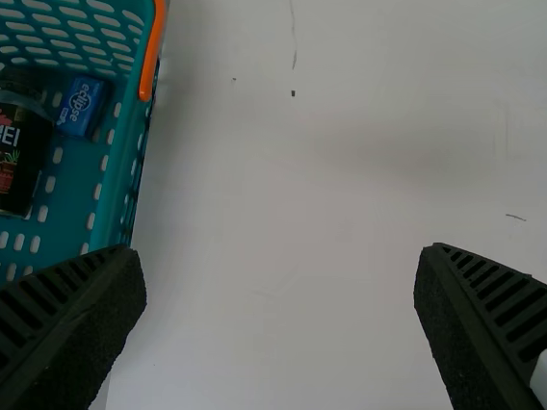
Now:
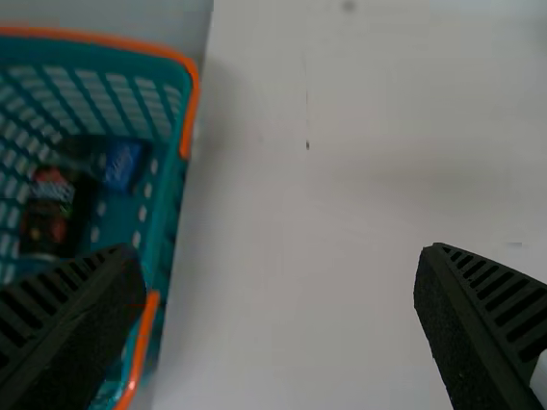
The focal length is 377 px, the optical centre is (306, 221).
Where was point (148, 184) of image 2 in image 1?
[112, 129]
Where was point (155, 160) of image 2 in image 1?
[119, 102]
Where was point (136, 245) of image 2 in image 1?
[96, 198]
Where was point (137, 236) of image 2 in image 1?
[98, 189]
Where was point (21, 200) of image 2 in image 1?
out of view
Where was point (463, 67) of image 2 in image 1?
[474, 12]
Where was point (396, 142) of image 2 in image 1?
[392, 95]
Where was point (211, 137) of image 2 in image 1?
[180, 77]
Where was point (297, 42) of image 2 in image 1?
out of view
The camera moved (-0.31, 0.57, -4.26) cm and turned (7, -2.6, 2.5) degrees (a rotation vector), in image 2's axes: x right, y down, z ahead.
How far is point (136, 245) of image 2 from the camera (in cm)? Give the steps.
Same point in image 1: (96, 198)
Lens distortion: small
With the camera's turn undone = (96, 198) rotated by (-7, 2.6, -2.5) degrees = (118, 253)
Parallax in x = 118 - 136 = -18 px
Pixels from centre = 118 - 306 = -188 px
Depth = (focal length · move right - pixels from centre · move ahead) / parallax = (377 · (-0.31) - (-188) · (-4.26)) / (-18) = (-116.87 - 800.88) / (-18) = -917.75 / (-18) = 51.0 cm
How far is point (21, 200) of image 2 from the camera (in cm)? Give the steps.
Same point in image 1: out of view, so can't triangulate
Estimated depth ≈ 46.2 cm
